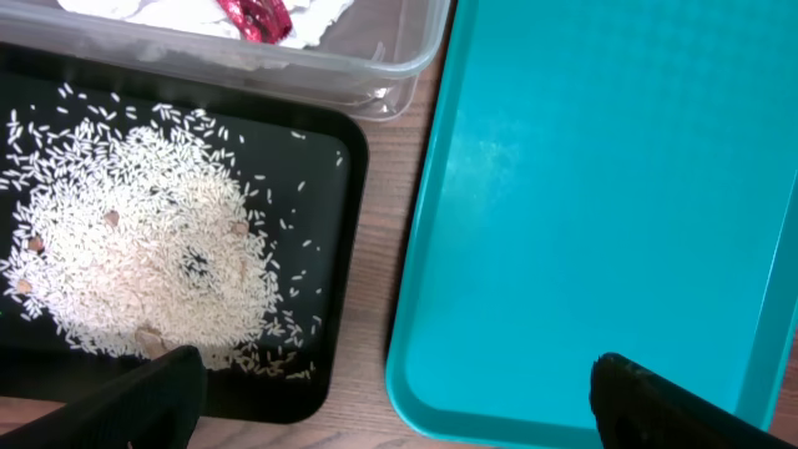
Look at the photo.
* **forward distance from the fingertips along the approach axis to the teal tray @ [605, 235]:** 193 mm.
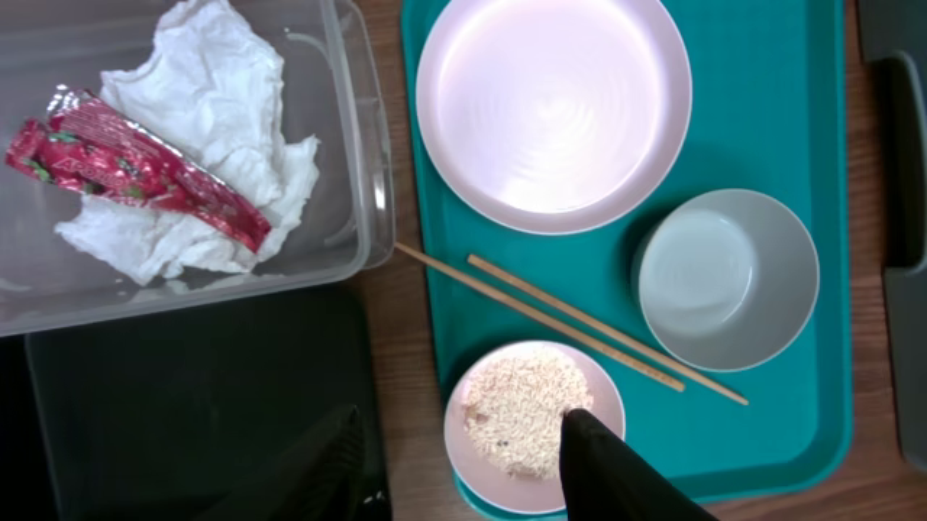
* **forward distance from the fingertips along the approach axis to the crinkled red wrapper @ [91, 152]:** 200 mm.
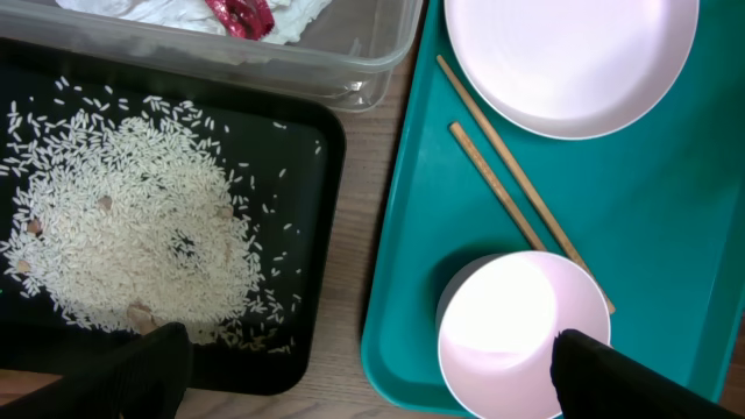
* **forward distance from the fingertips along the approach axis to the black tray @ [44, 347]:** 112 mm.
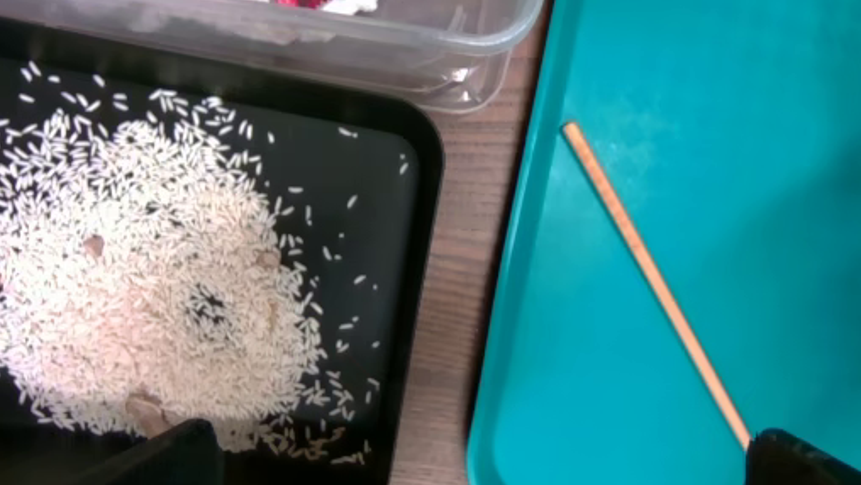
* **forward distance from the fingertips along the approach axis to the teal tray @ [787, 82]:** 230 mm.
